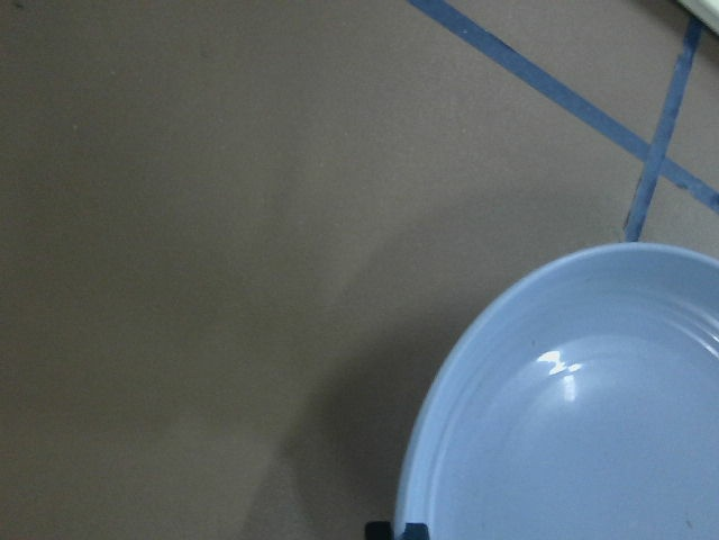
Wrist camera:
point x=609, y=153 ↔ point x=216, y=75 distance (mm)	175
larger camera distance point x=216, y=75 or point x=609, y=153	point x=609, y=153
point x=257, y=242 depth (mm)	183
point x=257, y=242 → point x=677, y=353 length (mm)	174
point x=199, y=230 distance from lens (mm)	177
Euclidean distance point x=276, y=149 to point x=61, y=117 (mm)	68
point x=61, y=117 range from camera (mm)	165
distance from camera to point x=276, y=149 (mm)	186
